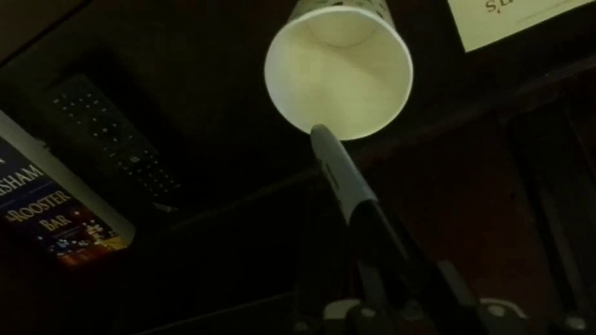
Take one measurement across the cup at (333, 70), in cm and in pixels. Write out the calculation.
Physical size ≈ 8.8 cm
Edges: (263, 70), (413, 70)
Apparent size = 413 - 263 = 150 px
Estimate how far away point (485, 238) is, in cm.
34.2
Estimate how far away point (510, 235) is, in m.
0.331
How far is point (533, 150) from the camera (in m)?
0.366
